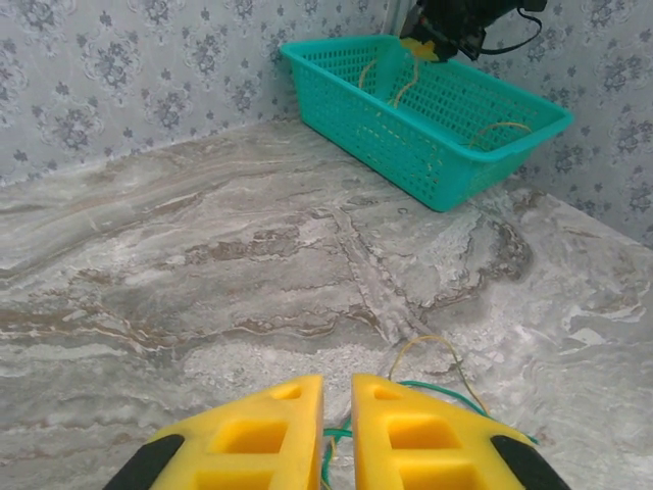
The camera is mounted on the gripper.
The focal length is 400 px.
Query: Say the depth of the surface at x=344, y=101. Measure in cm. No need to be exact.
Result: It's 51 centimetres away.
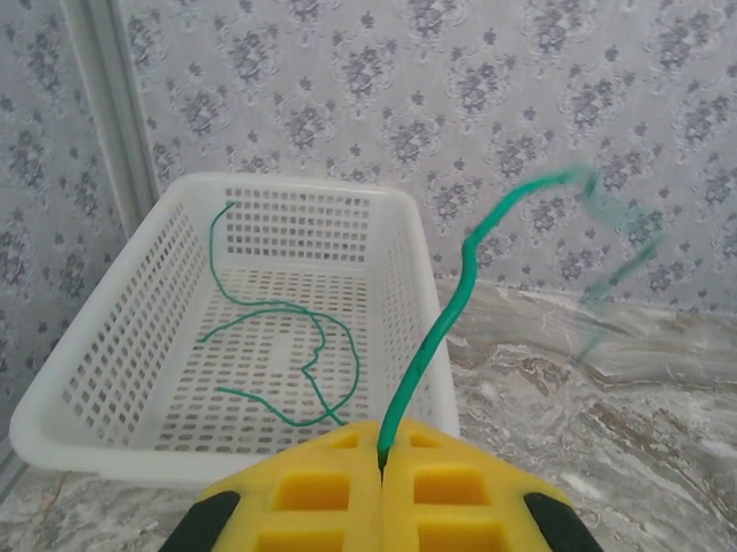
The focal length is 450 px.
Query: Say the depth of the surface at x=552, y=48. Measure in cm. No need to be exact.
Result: It's 42 centimetres away.
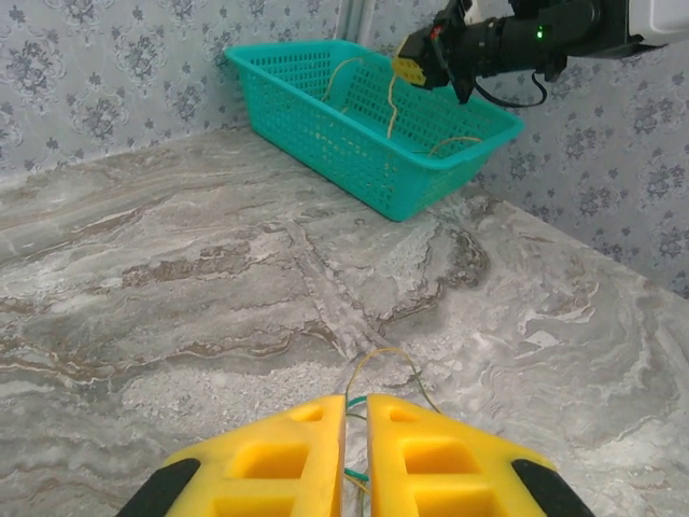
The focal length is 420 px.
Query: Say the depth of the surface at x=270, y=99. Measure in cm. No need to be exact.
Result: It's 54 centimetres away.
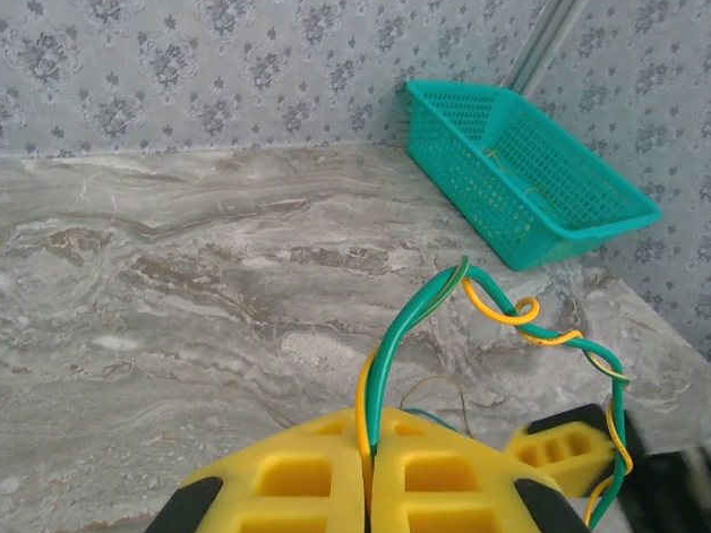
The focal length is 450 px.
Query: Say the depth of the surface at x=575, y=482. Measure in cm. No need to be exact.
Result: It's 21 centimetres away.
